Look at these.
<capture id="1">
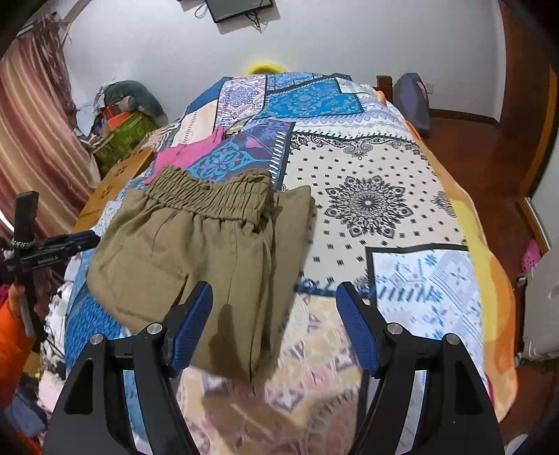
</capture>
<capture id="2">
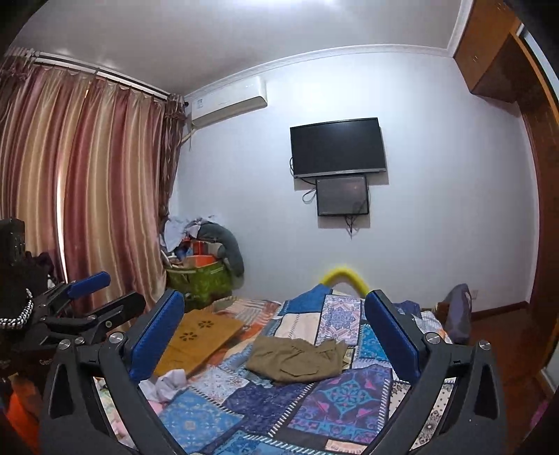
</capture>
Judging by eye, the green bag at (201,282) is 163.4 centimetres from the camera.
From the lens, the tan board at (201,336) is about 83.9 centimetres away.
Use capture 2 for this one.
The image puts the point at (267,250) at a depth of 189.3 centimetres.
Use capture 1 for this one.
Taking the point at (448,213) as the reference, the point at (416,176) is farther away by 4.6 centimetres.
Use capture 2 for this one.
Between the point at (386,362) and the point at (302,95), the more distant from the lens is the point at (302,95).
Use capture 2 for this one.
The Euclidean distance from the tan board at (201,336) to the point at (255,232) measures 118.8 centimetres.
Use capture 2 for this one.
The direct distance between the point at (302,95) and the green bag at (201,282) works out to 181.8 centimetres.
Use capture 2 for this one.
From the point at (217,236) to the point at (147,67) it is 186.7 centimetres.
